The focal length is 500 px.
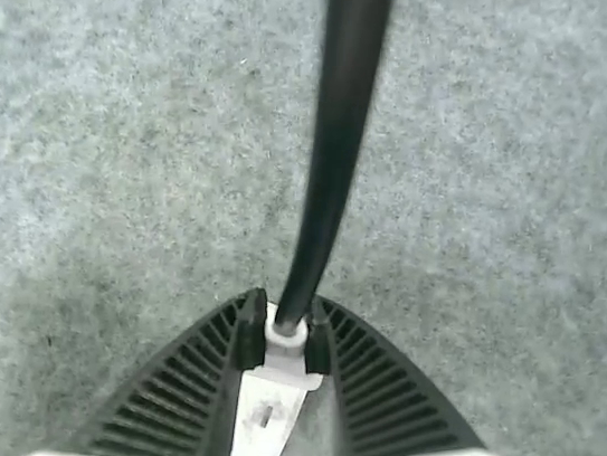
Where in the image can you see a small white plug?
(271, 400)

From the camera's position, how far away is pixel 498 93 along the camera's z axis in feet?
0.62

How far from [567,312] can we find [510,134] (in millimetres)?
67

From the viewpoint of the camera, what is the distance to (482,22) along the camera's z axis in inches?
7.67

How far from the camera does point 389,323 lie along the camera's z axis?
0.18 m

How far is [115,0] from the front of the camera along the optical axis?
216 mm

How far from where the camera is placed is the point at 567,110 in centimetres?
18.4

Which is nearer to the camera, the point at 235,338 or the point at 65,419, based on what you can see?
the point at 235,338

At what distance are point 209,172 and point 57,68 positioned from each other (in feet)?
0.27

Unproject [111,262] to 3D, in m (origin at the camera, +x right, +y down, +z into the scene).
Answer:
(-0.073, 0.013, 0.194)

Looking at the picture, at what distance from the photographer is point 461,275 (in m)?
0.18

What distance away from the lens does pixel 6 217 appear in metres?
0.20

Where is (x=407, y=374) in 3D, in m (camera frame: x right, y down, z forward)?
(0.020, 0.029, 0.097)

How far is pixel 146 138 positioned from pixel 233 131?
3.5 centimetres

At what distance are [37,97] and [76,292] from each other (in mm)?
83

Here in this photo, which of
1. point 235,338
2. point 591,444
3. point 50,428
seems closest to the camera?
point 235,338

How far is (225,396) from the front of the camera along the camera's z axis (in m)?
0.09

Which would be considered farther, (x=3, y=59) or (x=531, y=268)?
(x=3, y=59)
